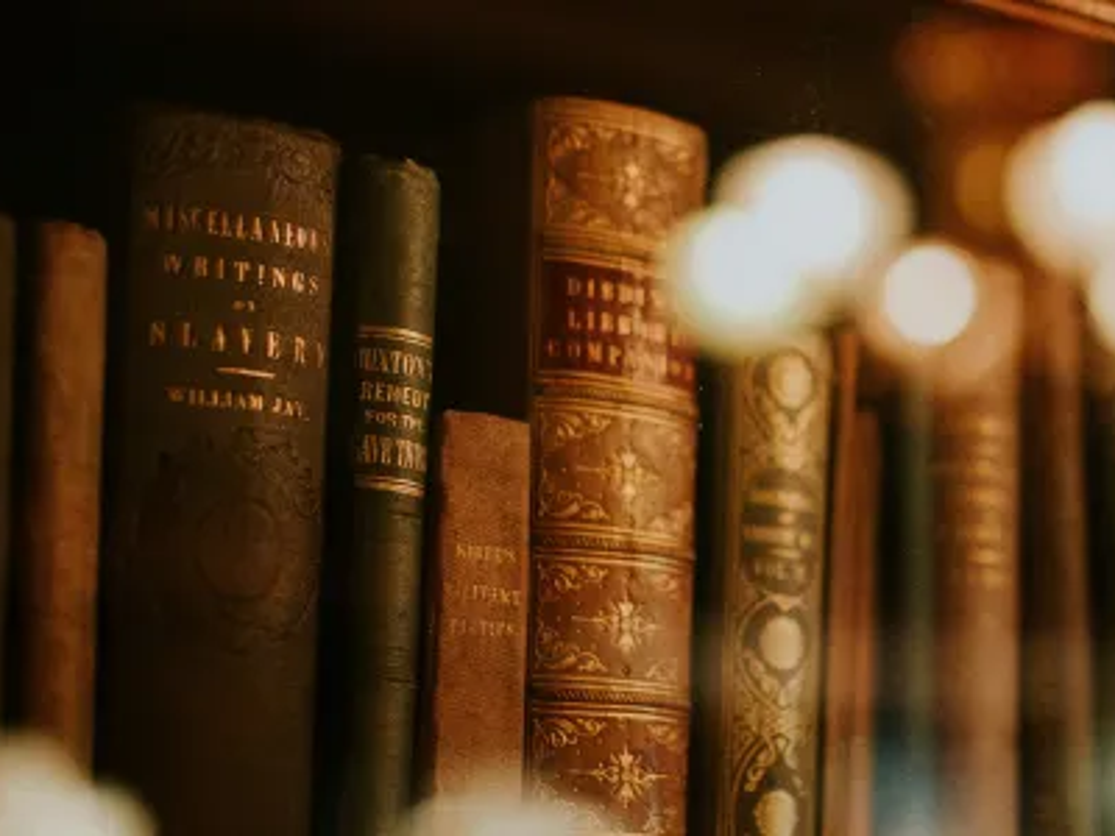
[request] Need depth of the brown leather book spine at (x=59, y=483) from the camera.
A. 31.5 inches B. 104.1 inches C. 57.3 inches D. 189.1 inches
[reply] A
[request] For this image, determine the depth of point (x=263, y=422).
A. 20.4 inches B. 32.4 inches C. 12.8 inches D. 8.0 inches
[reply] B
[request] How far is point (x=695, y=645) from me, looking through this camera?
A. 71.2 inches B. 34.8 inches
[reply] B
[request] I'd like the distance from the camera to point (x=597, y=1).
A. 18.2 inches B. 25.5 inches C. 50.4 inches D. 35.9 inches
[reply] D
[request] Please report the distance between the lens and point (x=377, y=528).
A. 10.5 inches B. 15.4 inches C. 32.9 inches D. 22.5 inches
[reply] C
